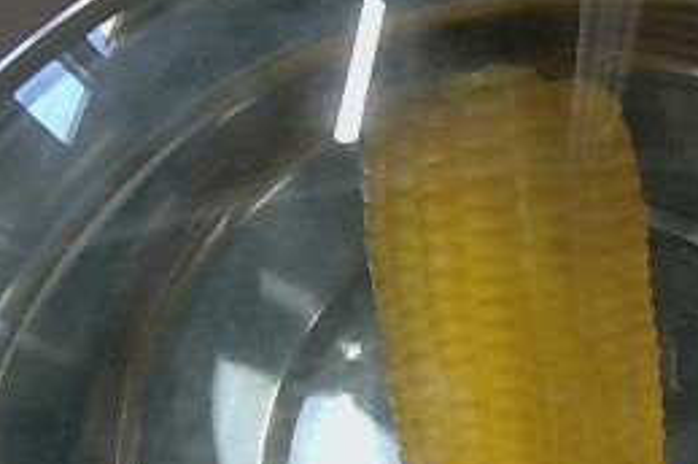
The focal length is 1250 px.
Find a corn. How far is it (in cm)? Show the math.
Pixel: (508, 238)
Edge pixels: (387, 341), (651, 299)
Size in the image = √((651 − 387)² + (341 − 299)²) = 267 px
Real size ≈ 4.8 cm
Distance = focal length × real size / size in the image = 1250 × 4.8 / 267 = 22.5 cm
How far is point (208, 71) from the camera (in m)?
0.180
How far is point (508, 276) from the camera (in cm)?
21.2
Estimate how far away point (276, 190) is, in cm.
21.5
